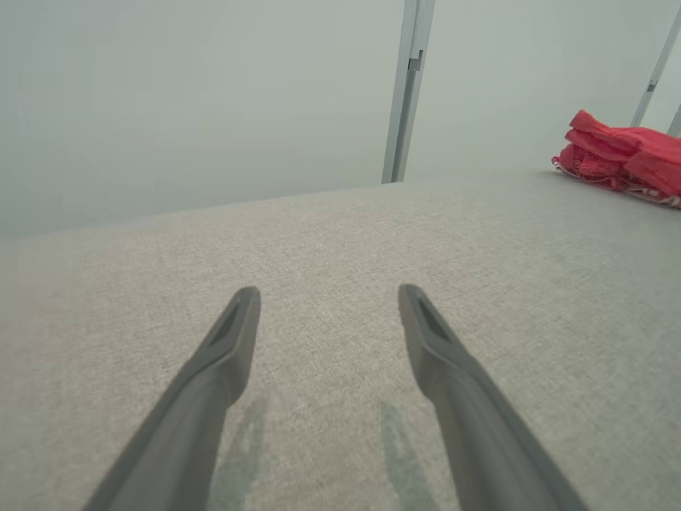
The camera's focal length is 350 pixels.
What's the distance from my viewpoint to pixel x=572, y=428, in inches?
In this image, the depth of pixel x=572, y=428 is roughly 4.9in.
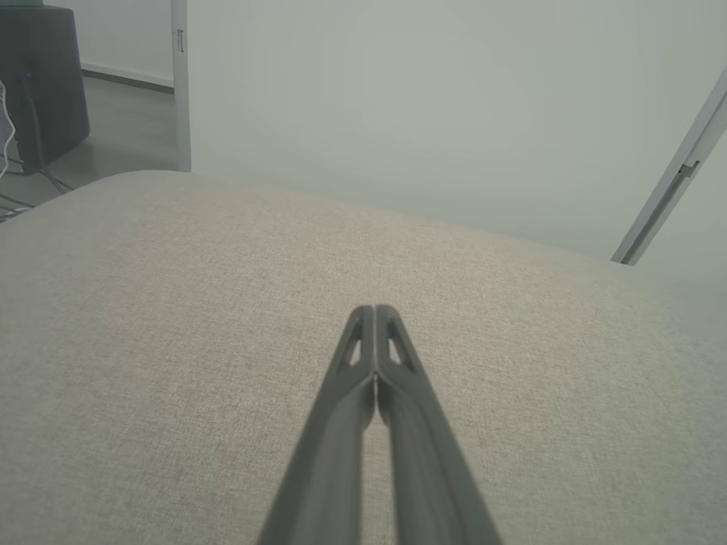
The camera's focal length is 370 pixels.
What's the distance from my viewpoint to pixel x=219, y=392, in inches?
In this image, the depth of pixel x=219, y=392 is roughly 8.3in.
